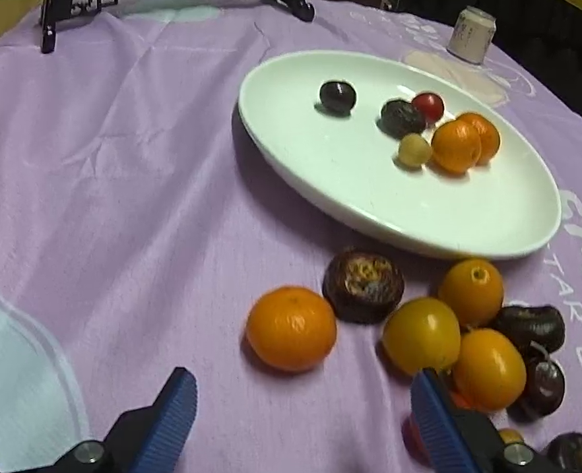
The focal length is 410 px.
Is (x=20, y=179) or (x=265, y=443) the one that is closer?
(x=265, y=443)

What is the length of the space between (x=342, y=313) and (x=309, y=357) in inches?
1.59

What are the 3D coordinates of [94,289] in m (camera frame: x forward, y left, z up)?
(0.174, 0.093, -0.023)

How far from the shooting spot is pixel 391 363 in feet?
0.590

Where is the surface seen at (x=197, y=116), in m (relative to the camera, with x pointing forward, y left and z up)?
(0.296, 0.071, 0.093)

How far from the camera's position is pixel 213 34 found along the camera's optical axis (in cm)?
45.0

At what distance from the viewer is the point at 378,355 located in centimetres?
18.2

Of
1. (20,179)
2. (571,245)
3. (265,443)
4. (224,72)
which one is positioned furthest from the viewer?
(224,72)

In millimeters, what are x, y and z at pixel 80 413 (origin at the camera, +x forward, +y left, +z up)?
(131, 82, -67)

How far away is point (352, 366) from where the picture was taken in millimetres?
176

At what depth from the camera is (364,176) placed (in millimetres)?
272

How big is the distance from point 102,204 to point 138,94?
0.135 meters

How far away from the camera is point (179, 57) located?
1.258 feet

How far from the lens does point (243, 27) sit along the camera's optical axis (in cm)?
48.9

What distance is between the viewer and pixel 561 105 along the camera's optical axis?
535 mm

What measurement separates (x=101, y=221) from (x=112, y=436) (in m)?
0.152

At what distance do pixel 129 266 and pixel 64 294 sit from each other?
0.035 m

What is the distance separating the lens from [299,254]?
0.220 metres

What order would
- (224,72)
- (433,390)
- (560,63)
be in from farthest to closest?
(560,63)
(224,72)
(433,390)

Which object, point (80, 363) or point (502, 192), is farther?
point (502, 192)

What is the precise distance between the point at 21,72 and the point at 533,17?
1528mm

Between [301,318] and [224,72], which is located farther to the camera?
[224,72]

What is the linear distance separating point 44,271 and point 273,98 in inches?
8.11
